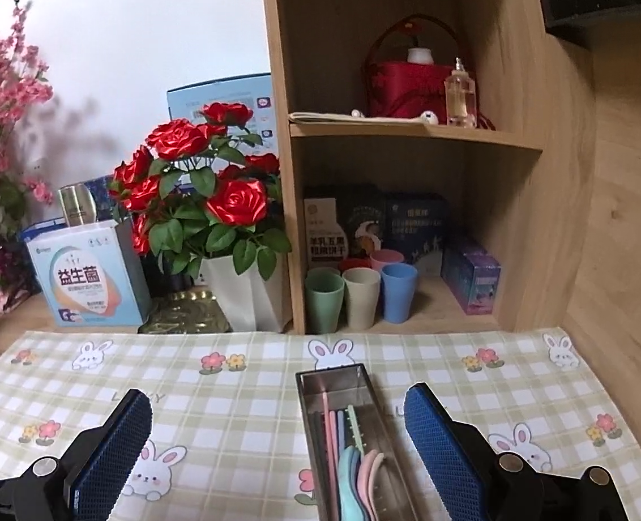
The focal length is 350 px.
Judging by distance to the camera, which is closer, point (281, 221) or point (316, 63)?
point (281, 221)

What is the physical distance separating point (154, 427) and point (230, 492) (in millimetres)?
158

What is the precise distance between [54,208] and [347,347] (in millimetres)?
984

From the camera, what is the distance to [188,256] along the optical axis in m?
0.531

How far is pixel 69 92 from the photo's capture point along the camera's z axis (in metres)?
0.735

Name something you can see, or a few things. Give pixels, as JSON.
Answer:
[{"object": "long metal tray", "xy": [400, 498]}]

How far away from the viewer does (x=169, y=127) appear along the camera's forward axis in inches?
19.06

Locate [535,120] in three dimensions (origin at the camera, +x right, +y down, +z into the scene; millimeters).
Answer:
(371, -245, 480)

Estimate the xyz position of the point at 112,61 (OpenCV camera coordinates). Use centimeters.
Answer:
(-52.9, -56.5, 71.4)

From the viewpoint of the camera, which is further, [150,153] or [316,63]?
[316,63]

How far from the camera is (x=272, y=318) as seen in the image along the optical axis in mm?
620

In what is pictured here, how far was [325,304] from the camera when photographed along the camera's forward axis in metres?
0.604

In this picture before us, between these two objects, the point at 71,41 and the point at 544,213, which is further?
the point at 71,41

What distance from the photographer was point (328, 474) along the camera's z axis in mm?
337

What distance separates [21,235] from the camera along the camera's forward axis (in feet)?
2.599

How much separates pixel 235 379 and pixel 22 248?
88.9cm

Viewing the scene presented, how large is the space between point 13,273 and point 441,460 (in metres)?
1.251

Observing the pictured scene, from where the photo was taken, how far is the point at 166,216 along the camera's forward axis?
0.467m
